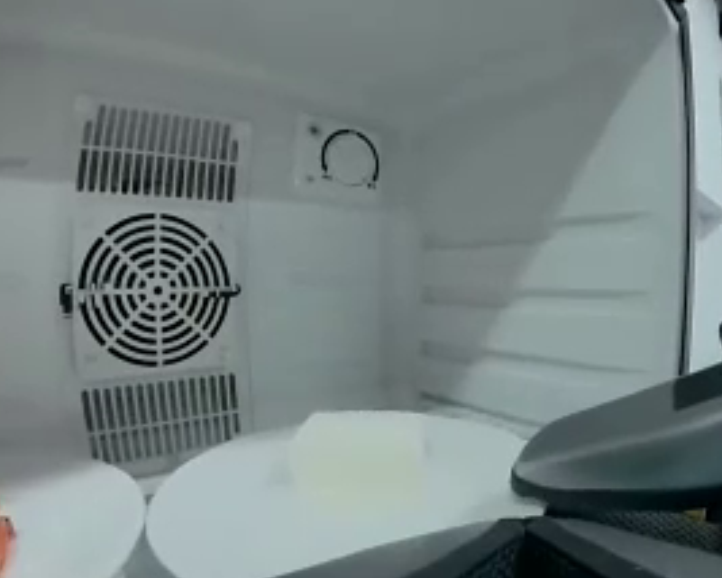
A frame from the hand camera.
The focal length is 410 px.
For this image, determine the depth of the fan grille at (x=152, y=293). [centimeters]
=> Roughly 22.9cm.
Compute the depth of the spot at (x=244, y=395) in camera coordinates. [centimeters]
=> 26.3cm or so.
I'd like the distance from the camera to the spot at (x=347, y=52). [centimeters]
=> It's about 23.0cm away.
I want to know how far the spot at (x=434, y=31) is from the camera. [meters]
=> It's 0.197m away.
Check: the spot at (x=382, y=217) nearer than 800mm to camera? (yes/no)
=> Yes.
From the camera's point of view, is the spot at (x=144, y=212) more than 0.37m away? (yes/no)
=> No.
